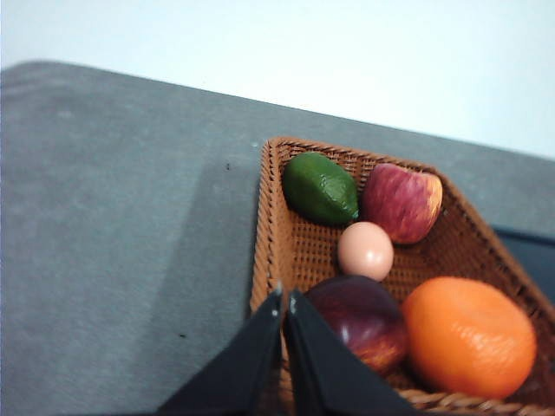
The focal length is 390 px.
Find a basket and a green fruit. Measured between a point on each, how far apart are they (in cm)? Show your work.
Basket: pixel (270, 251), depth ≈ 24.0 cm
Green fruit: pixel (320, 189), depth ≈ 35.4 cm
Difference in the image plane ≈ 5.9 cm
Depth difference = 35.4 - 24.0 = 11.4 cm
Distance = √(difference in the image plane² + depth difference²) = √(5.9² + 11.4²) = 12.8 cm
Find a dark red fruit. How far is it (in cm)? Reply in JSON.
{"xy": [360, 320], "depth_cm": 20.4}
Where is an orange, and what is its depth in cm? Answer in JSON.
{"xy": [467, 335], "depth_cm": 21.5}
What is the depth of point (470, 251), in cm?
33.1
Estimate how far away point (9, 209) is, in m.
0.318
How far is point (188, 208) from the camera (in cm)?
37.5
